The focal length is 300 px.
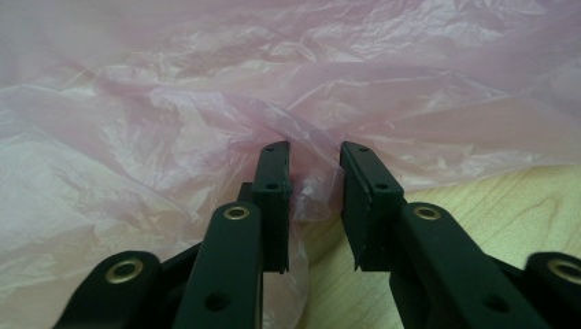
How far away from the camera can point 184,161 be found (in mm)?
104

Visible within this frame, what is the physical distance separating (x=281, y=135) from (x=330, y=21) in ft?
0.239

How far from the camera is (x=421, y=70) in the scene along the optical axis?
0.122 meters

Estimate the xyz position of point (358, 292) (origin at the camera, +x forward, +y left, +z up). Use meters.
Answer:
(0.095, -0.022, -0.041)

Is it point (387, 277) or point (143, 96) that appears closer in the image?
point (387, 277)

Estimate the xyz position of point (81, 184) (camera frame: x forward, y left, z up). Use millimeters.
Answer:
(100, 71, -7)

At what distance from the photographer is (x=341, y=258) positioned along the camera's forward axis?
0.328ft

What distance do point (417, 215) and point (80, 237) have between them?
0.099 m

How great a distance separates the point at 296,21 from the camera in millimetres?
142

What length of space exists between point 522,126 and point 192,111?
12.1 cm

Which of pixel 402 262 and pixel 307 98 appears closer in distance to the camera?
pixel 402 262

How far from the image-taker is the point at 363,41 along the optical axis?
0.449ft

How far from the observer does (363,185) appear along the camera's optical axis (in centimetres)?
7.7

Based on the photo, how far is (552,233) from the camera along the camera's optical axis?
0.103m

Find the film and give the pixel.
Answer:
[311, 191]

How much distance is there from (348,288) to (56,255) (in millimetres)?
91

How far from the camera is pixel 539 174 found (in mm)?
109
